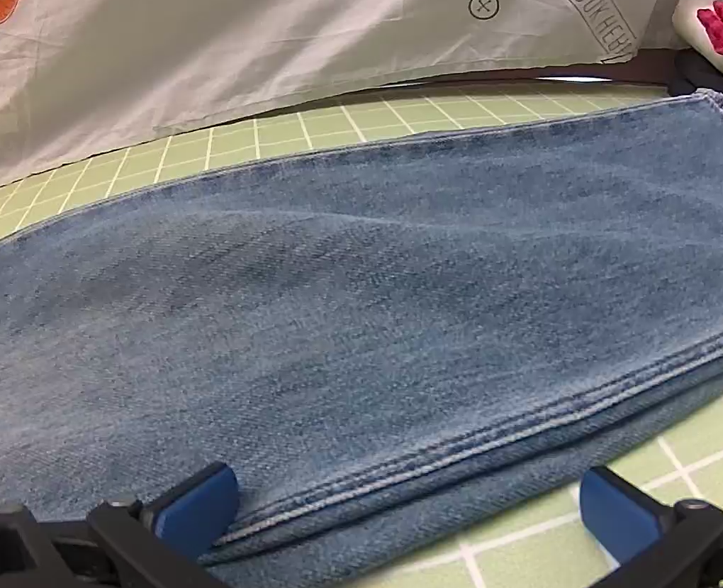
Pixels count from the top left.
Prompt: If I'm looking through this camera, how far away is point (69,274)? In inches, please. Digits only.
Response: 8.7

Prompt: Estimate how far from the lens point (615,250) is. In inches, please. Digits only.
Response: 8.1

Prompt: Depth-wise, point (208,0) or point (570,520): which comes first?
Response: point (570,520)

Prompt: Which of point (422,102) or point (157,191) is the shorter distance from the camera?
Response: point (157,191)

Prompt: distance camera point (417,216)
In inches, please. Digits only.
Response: 9.5

